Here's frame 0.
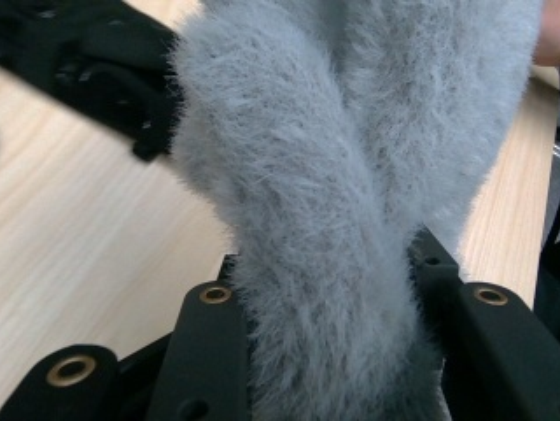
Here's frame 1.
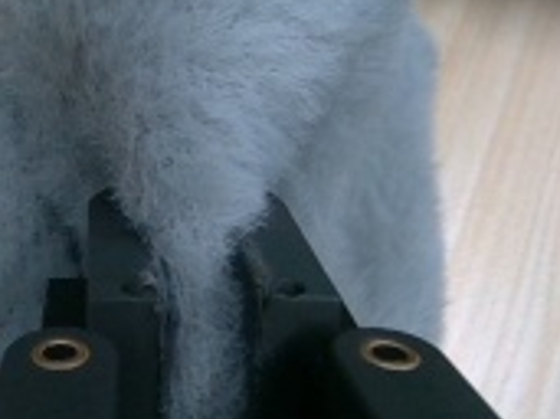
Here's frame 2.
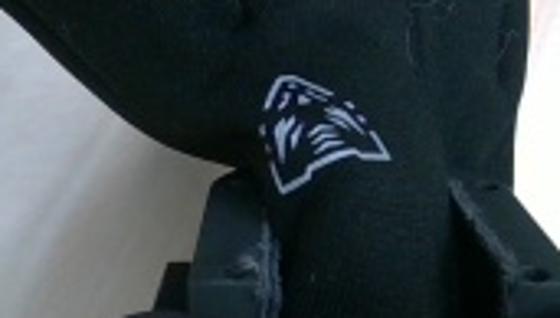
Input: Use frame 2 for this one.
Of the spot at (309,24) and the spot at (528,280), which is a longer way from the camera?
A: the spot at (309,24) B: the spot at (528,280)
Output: A: the spot at (309,24)
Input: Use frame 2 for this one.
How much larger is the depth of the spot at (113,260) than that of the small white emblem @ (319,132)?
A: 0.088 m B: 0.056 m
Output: A: 0.088 m
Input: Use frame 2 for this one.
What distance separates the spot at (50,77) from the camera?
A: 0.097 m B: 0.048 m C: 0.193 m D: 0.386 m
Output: C: 0.193 m
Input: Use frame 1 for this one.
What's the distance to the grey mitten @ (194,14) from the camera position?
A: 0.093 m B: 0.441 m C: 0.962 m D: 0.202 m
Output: A: 0.093 m
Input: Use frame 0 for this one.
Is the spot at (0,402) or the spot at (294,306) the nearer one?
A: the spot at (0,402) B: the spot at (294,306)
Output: B: the spot at (294,306)
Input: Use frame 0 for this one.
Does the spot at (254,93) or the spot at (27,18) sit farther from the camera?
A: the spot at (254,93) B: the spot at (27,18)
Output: B: the spot at (27,18)
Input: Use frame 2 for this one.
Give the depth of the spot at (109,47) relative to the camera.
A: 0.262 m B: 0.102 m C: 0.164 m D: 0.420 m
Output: B: 0.102 m
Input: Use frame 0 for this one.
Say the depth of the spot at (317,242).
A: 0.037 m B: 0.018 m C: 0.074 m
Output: C: 0.074 m
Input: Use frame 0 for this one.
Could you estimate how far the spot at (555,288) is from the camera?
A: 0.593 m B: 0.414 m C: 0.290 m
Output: B: 0.414 m
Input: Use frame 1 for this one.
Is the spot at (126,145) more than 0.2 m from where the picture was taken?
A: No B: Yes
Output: A: No
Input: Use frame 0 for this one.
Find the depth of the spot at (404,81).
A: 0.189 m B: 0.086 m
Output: B: 0.086 m
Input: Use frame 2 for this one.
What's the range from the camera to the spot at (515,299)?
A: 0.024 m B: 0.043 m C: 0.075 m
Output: C: 0.075 m
